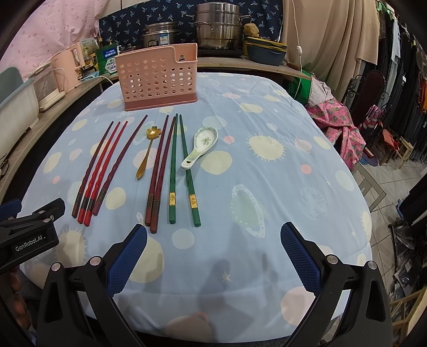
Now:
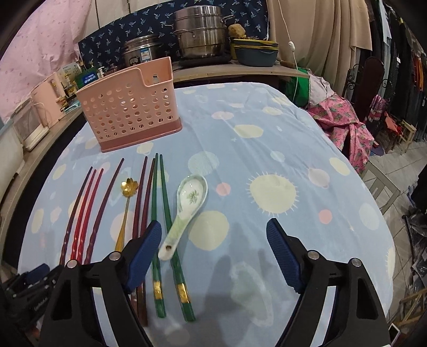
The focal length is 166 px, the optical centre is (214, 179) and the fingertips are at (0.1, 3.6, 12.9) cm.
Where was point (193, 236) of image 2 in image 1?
[204, 165]
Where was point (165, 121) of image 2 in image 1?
[186, 92]
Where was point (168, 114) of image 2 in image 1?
[189, 87]
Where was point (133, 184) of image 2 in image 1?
[157, 130]
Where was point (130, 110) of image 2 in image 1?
[159, 78]
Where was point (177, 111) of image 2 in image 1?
[195, 86]
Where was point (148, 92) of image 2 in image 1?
[177, 66]
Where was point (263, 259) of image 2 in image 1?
[256, 185]
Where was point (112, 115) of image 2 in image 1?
[143, 79]
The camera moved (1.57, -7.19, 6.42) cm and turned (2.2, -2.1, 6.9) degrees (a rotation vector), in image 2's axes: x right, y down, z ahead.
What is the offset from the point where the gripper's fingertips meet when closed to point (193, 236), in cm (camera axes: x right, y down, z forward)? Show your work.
Same point in image 1: (204, 165)
Lens distortion: small
Corrected for the turn = (204, 165) rotated by (-2.2, 2.1, -6.9) degrees = (209, 172)
Shift in y = 172 - 236 = -64 px
Pixels from centre = 172 - 179 = -7 px
Depth = (focal length * move down - pixels from centre * move ahead) / shift = (166 * (-7.19) - (-7) * 6.42) / (-64) = (-1193.54 - (-44.94)) / (-64) = -1148.6 / (-64) = 17.9 cm
Right of the camera ≈ -2.4 cm
Down from the camera ≈ 6.5 cm
From the fingertips = (right, down, depth) - fingertips = (-2.4, 6.5, 17.9) - (0.1, 3.6, 12.9) = (-2.5, 2.9, 5.0) cm
If I closed now, would that point be between the fingertips? no
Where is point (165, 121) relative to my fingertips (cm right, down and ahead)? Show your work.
Same point in image 1: (186, 92)
Lens distortion: too large to triangulate
Depth by eye ≈ 29.2 cm
Right of the camera ≈ -9.3 cm
Down from the camera ≈ -10.9 cm
From the fingertips = (right, down, depth) - fingertips = (-9.3, -10.9, 29.2) - (0.1, 3.6, 12.9) = (-9.4, -14.5, 16.3) cm
If I closed now, would that point be between the fingertips? no
